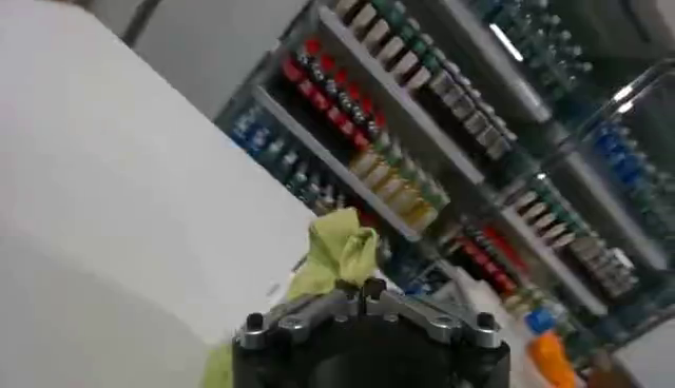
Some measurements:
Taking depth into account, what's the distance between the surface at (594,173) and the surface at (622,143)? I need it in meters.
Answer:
Straight line: 0.151 meters.
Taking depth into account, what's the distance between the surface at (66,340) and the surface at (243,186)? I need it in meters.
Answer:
Straight line: 0.336 meters.
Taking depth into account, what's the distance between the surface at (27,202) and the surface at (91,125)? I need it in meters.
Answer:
Straight line: 0.144 meters.
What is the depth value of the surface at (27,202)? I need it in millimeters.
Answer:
Somewhere near 271 millimeters.
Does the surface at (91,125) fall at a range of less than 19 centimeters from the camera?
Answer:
No
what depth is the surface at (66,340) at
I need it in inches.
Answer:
Close to 8.9 inches.
